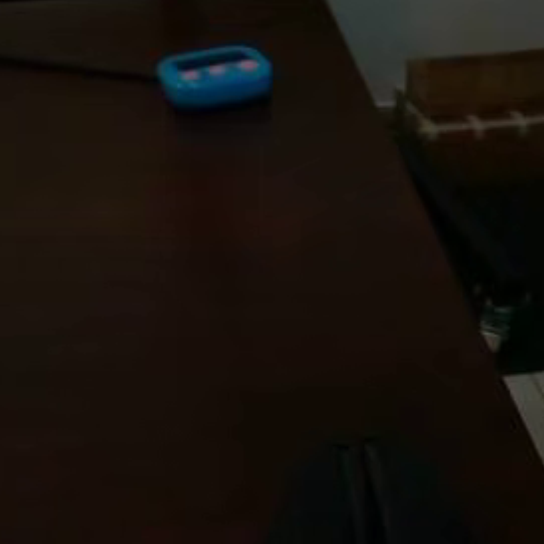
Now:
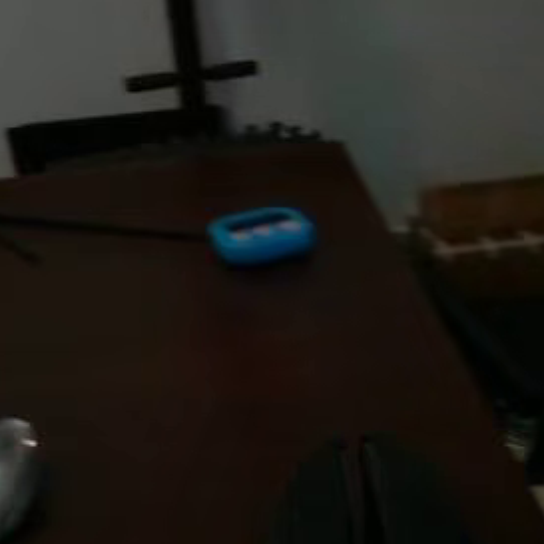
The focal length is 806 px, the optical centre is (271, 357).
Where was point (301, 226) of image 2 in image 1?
[259, 65]
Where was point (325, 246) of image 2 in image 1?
[287, 91]
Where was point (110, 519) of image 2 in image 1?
[10, 382]
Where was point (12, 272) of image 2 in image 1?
out of view
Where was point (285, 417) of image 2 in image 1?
[223, 275]
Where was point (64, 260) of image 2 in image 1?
out of view
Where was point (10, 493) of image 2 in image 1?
out of view
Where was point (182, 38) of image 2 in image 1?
out of view
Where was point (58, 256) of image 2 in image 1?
out of view
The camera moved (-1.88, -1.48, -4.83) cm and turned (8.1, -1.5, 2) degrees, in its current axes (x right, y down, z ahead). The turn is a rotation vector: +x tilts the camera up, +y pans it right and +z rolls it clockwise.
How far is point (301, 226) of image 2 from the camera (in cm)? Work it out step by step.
In image 1: (259, 65)
Lens distortion: small
With the camera's turn undone = (259, 65) rotated by (-8.1, 1.5, -2) degrees = (272, 189)
Shift in y = 189 - 226 = -37 px
Pixels from centre = 189 - 357 = -168 px
Depth = (focal length * move down - pixels from centre * move ahead) / shift = (806 * (-1.48) - (-168) * (-4.83)) / (-37) = (-1192.88 - 811.44) / (-37) = -2004.32 / (-37) = 54.2 cm
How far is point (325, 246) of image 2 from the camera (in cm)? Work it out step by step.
In image 1: (287, 91)
Lens distortion: small
With the camera's turn undone = (287, 91) rotated by (-8.1, 1.5, -2) degrees = (300, 212)
Shift in y = 212 - 246 = -34 px
Pixels from centre = 212 - 357 = -145 px
Depth = (focal length * move down - pixels from centre * move ahead) / shift = (806 * (-1.48) - (-145) * (-4.83)) / (-34) = (-1192.88 - 700.35) / (-34) = -1893.23 / (-34) = 55.7 cm
